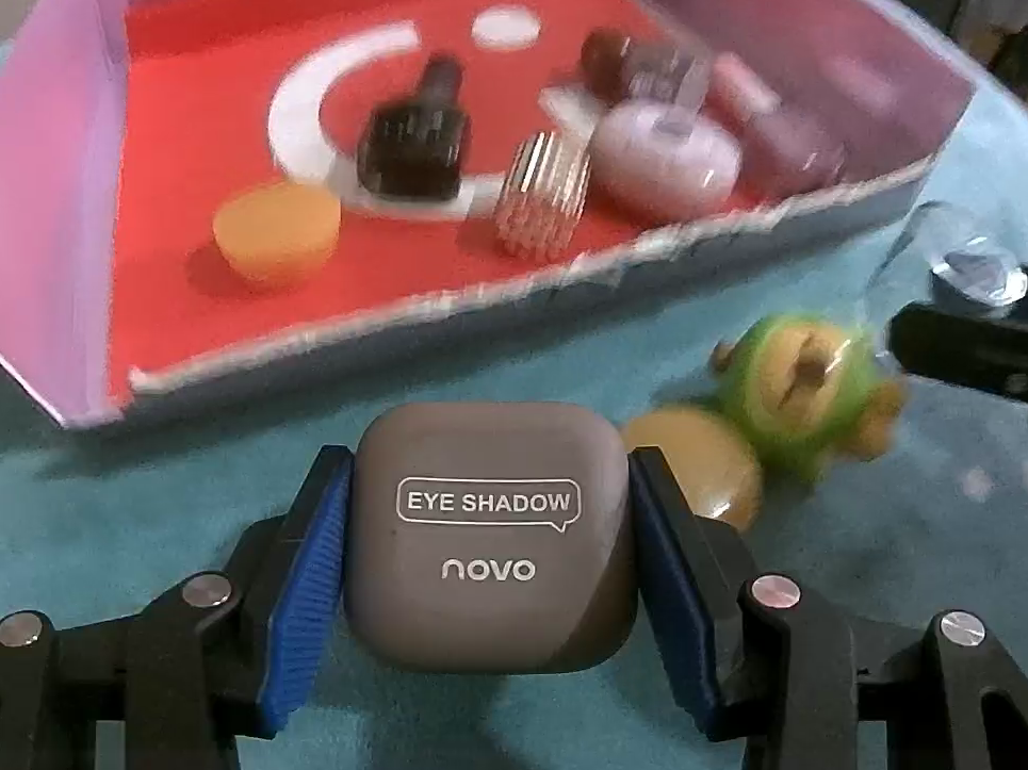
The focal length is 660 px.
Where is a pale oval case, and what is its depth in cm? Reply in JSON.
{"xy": [666, 161], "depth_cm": 20.0}
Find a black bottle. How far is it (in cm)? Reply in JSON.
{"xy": [412, 147], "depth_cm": 20.1}
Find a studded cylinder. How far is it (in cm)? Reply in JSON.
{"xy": [539, 193], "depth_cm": 18.2}
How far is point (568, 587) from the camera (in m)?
0.10
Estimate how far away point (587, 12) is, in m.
0.31
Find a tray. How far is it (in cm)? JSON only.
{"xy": [22, 169], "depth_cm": 15.0}
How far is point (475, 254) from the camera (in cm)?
19.8
